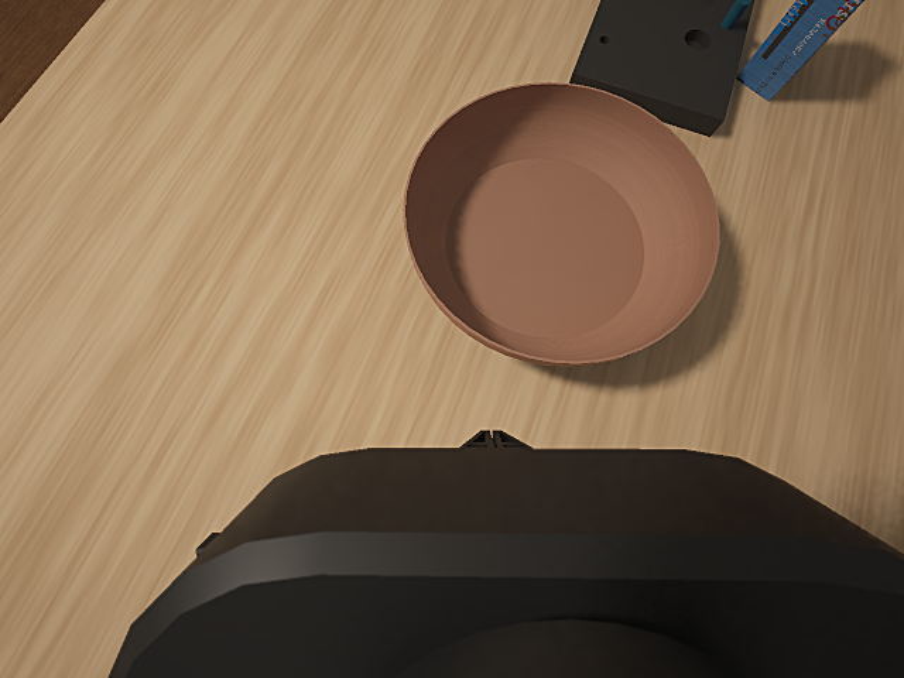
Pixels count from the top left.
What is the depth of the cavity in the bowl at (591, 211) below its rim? 3 cm
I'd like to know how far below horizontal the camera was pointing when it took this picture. 75 degrees
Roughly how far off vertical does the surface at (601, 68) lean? 90 degrees
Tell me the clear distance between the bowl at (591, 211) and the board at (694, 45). 4 cm
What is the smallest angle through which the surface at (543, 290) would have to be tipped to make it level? 0 degrees
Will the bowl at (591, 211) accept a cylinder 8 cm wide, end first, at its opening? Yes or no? Yes
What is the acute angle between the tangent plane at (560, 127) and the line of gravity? 39 degrees
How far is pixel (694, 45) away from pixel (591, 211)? 15 cm
